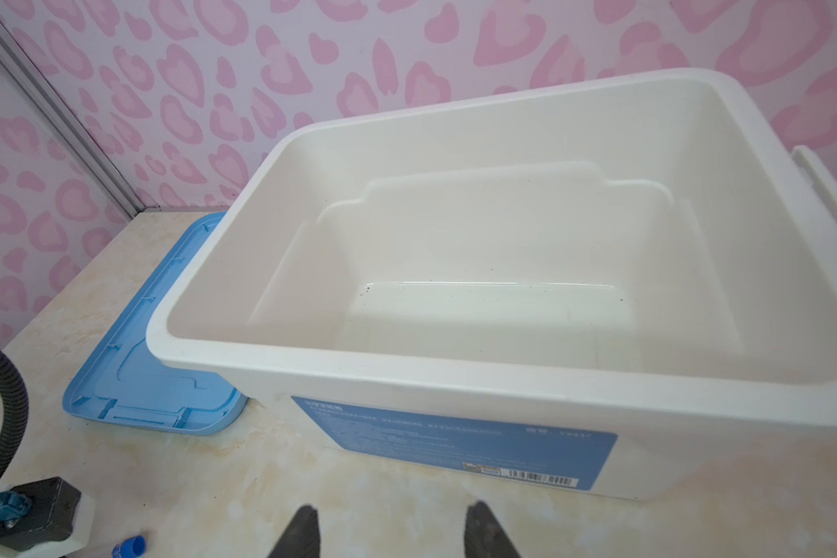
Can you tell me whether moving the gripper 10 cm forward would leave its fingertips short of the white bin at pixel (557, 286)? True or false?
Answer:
true
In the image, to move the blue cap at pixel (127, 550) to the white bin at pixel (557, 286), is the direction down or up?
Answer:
up
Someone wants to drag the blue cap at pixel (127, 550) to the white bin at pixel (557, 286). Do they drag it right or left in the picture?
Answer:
right
